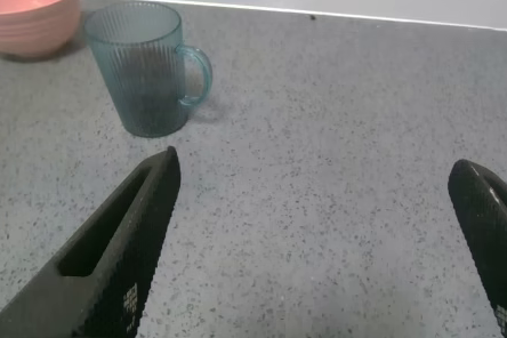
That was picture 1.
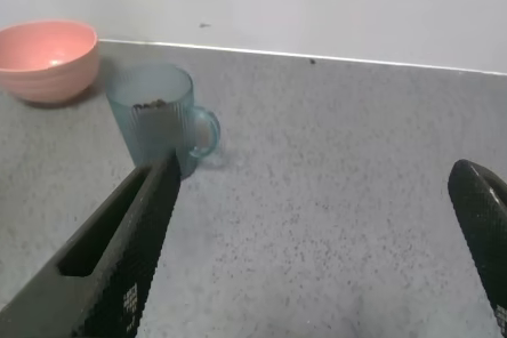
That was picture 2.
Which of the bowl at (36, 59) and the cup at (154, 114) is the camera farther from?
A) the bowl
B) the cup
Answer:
A
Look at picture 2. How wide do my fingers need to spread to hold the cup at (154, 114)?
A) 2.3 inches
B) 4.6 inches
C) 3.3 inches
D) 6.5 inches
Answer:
C
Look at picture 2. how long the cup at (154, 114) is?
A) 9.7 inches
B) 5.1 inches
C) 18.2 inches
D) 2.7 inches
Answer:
B
